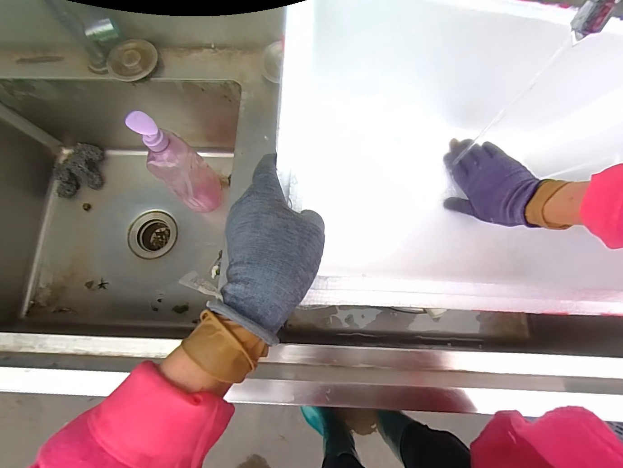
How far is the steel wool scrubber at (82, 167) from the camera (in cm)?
75.9
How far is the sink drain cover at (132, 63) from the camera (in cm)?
53.6
